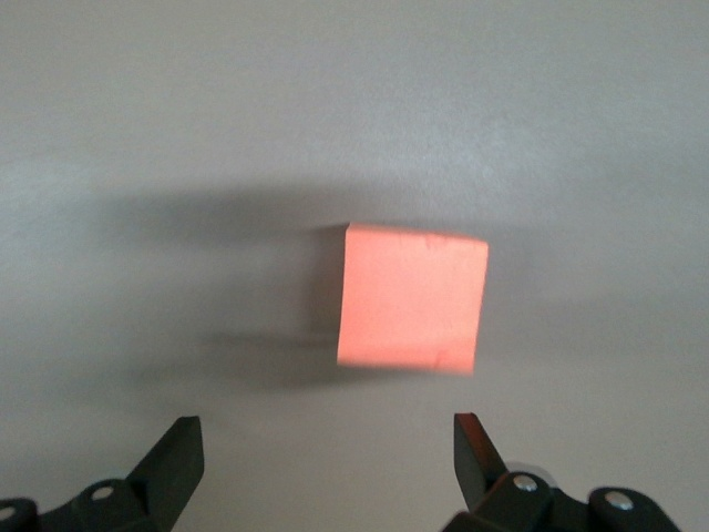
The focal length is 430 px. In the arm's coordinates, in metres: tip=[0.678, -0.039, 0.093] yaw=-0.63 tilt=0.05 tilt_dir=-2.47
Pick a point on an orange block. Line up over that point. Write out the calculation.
Orange block: pixel (414, 283)
Spot straight below the gripper: (340, 337)
Gap right in the picture ≈ 0.038 m
Gap up in the picture ≈ 0.046 m
Picture right, in the arm's axes = (cos(yaw), sin(yaw)) = (cos(-0.63), sin(-0.63)) = (0.808, -0.589)
Picture up, in the arm's axes = (-sin(yaw), cos(yaw)) = (0.589, 0.808)
Move = gap right × picture right + gap up × picture up = 0.038 × (0.808, -0.589) + 0.046 × (0.589, 0.808) = (0.058, 0.015) m
New position = tip + move = (0.678, -0.039) + (0.058, 0.015) = (0.736, -0.024) m
Distance to move = √(0.058² + 0.015²) = 0.060 m
Lined up before the move (within 0.02 m)? 0.060 ≥ 0.02, so no
